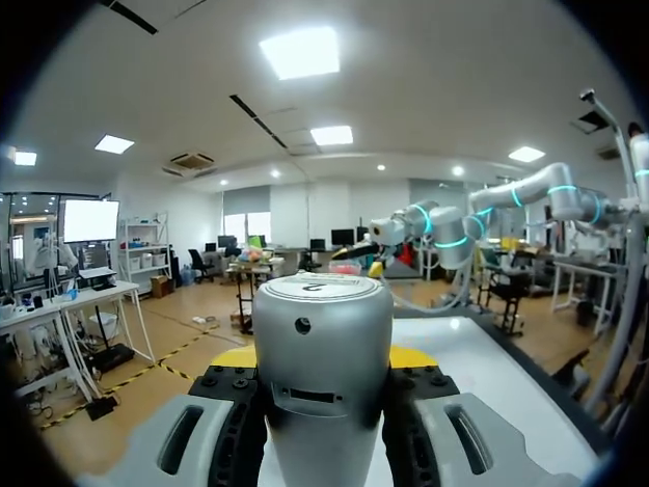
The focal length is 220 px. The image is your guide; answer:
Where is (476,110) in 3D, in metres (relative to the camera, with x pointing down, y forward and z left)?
(-1.699, 1.885, -1.879)

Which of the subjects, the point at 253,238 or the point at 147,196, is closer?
the point at 253,238

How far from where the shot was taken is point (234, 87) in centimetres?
171.4

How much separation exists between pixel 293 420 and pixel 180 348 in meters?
2.388

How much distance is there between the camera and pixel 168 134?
2.269 meters

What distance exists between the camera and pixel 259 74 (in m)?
1.578

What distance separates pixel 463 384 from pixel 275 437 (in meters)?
0.442

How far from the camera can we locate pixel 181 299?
10.736ft

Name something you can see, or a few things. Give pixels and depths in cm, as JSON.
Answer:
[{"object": "probe", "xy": [321, 350], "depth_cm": 6.1}]

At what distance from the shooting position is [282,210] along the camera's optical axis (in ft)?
16.839

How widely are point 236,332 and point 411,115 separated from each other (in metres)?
3.456

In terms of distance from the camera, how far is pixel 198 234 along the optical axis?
195.21 inches

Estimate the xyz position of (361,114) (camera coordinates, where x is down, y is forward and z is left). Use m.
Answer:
(-1.688, 2.494, -0.478)

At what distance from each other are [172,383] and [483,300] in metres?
3.702

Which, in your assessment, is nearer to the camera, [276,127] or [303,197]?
[276,127]

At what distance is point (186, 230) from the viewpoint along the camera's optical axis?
4.591 metres

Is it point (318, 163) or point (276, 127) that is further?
point (318, 163)

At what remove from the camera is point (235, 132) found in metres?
2.728
